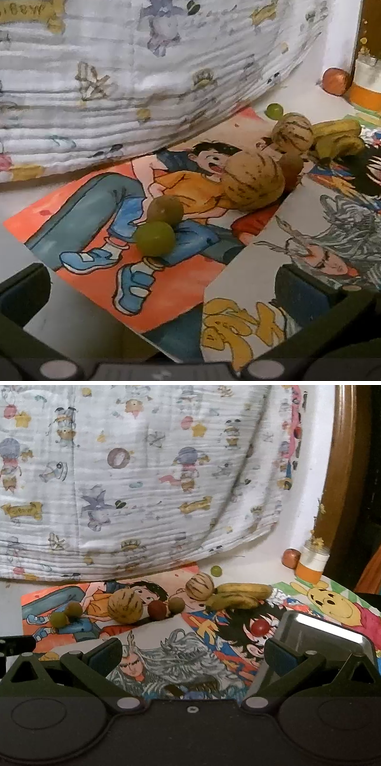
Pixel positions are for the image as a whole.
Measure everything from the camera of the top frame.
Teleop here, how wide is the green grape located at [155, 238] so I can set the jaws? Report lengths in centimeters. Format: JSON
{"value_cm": 2.8}
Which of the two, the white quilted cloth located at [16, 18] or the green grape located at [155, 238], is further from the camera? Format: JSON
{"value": "green grape"}
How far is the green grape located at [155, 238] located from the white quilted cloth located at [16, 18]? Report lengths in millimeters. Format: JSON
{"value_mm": 173}
